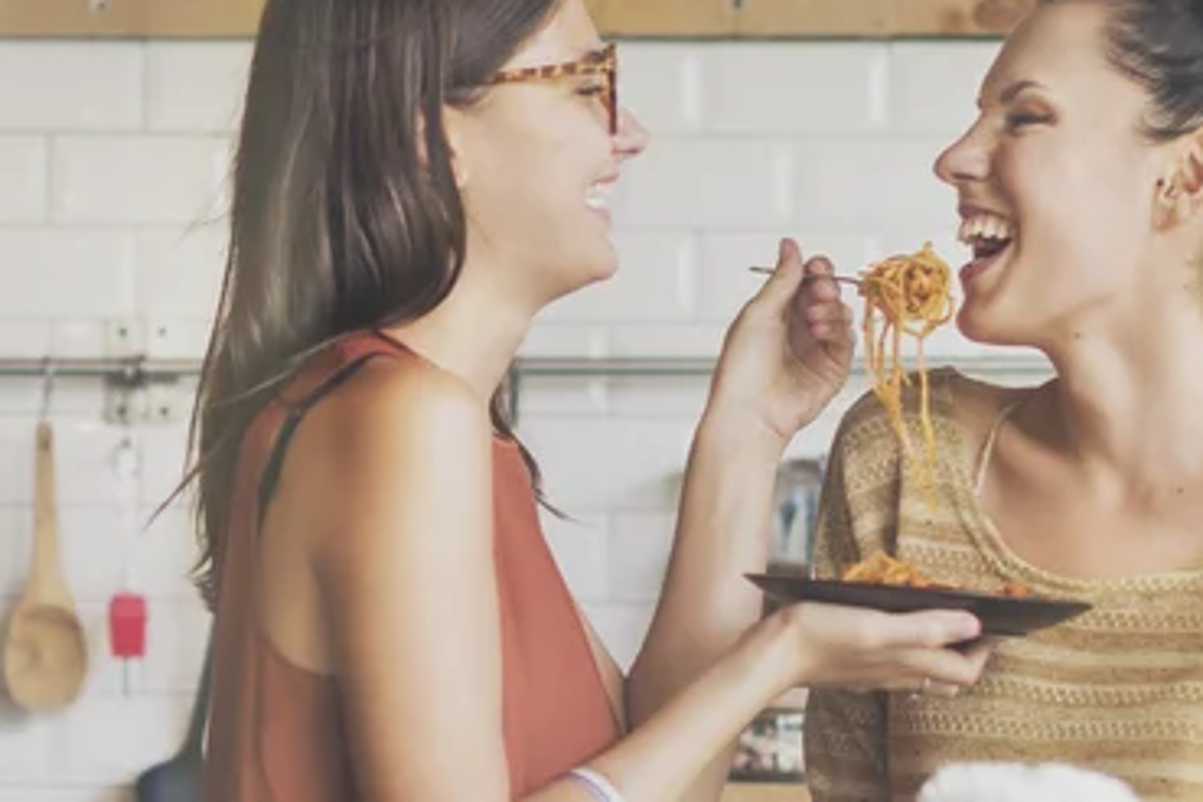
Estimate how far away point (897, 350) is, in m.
3.367
